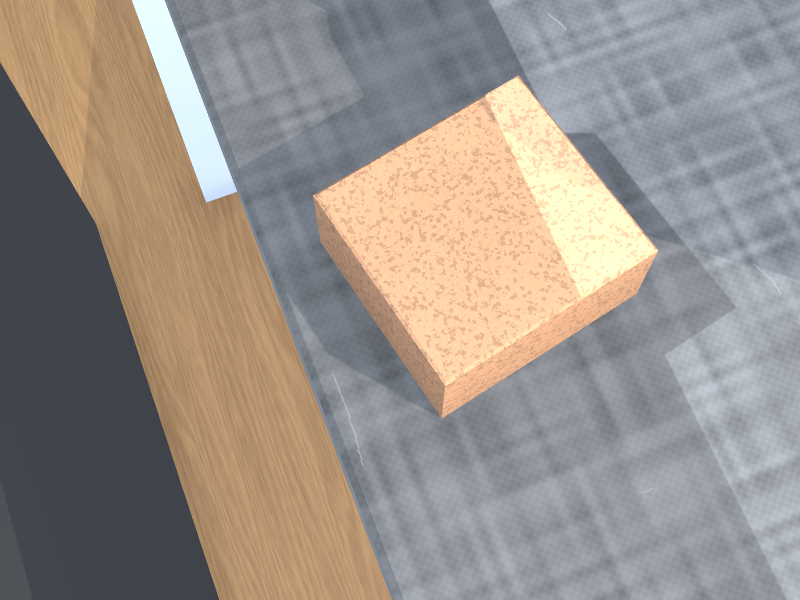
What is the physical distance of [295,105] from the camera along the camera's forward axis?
34.2 cm

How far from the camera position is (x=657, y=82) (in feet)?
1.128

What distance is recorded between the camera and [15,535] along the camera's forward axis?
48.3 cm

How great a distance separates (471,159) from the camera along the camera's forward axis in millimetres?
300

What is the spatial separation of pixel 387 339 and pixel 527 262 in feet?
0.156

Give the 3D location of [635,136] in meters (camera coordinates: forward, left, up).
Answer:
(0.337, -0.068, 0.047)

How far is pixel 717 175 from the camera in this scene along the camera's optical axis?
1.092 feet

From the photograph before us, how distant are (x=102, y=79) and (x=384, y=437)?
1131mm

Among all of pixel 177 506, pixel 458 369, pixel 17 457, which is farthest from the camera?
pixel 177 506

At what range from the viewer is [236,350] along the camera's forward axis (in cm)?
122.9

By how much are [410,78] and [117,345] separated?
0.779m

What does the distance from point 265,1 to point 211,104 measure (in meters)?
0.038

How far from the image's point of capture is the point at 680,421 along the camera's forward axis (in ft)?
1.008

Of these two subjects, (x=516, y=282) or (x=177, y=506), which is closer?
(x=516, y=282)

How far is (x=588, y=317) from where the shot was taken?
0.309 m

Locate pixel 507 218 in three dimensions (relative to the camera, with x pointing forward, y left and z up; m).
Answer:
(0.294, -0.027, 0.020)

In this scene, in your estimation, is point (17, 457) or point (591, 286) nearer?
point (591, 286)
